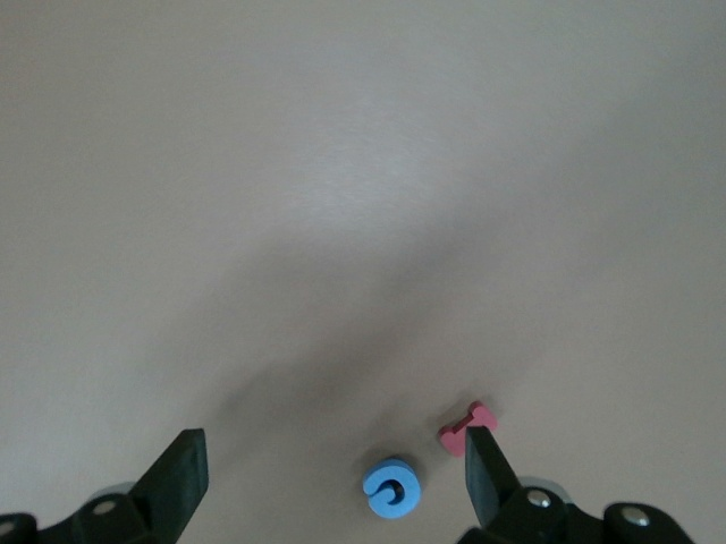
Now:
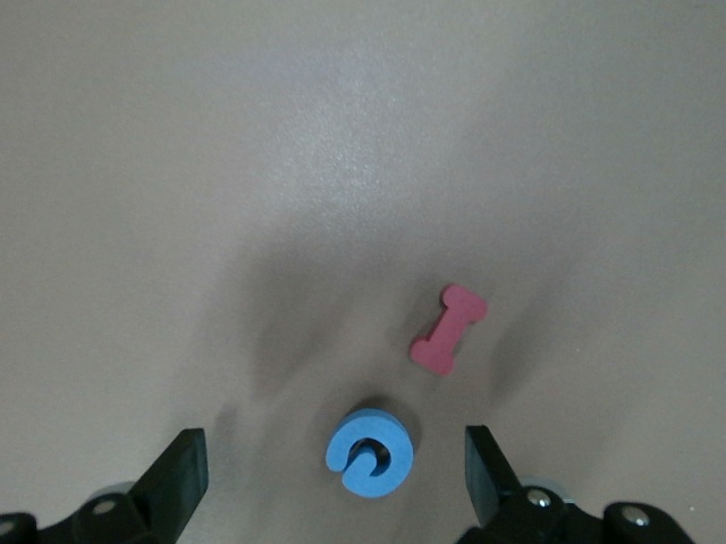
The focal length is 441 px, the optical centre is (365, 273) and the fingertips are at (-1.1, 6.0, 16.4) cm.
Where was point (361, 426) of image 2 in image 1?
[391, 471]
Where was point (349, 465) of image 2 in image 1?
[376, 493]
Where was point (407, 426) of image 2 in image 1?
[420, 476]
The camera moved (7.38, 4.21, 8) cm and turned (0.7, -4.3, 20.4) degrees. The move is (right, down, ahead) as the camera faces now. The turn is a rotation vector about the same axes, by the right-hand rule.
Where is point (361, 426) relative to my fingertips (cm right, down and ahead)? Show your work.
Same point in image 1: (391, 471)
Lens distortion: small
Corrected for the turn = (391, 471) rotated by (-0.7, 4.3, -20.4) degrees = (494, 452)
Disparity in x = 494 - 361 = 133 px
Pixels from centre = 494 - 365 = 129 px
Depth = (focal length × move right - pixels from centre × move ahead) / disparity = (441 × 7.38 - 129 × 8) / 133 = (3254.58 - 1032) / 133 = 2222.58 / 133 = 16.7 cm
Right of the camera = (x - centre x) × depth / focal length = (361 - 365) × 16.7 / 441 = -0.2 cm
Down from the camera = (y - centre y) × depth / focal length = (426 - 273) × 16.7 / 441 = 5.8 cm
From the fingertips = (right, down, depth) - fingertips = (-0.2, 5.8, 16.7) - (-1.1, 6.0, 16.4) = (0.9, -0.2, 0.3) cm
Between the fingers? yes
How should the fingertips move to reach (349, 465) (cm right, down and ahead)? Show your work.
Same point in image 1: (376, 493)
Lens distortion: small
Corrected for the turn = (376, 493) rotated by (-0.7, 4.3, -20.4) degrees = (487, 478)
Disparity in x = 487 - 349 = 138 px
Pixels from centre = 487 - 365 = 122 px
Depth = (focal length × move right - pixels from centre × move ahead) / disparity = (441 × 7.38 - 122 × 8) / 138 = (3254.58 - 976) / 138 = 2278.58 / 138 = 16.5 cm
Right of the camera = (x - centre x) × depth / focal length = (349 - 365) × 16.5 / 441 = -0.6 cm
Down from the camera = (y - centre y) × depth / focal length = (465 - 273) × 16.5 / 441 = 7.2 cm
From the fingertips = (right, down, depth) - fingertips = (-0.6, 7.2, 16.5) - (-1.1, 6.0, 16.4) = (0.5, 1.2, 0.1) cm
Between the fingers? maybe
